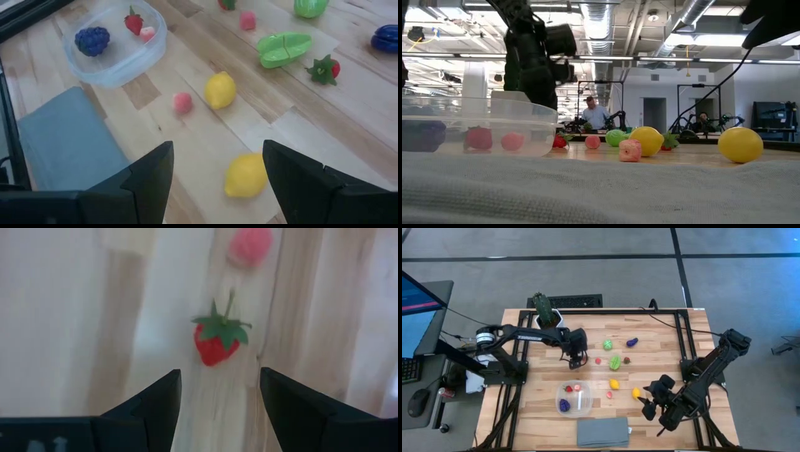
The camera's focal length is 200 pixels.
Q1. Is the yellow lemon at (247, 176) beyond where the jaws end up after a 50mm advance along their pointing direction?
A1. yes

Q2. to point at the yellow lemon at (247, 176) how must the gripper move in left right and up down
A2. 38mm to the right and 80mm down

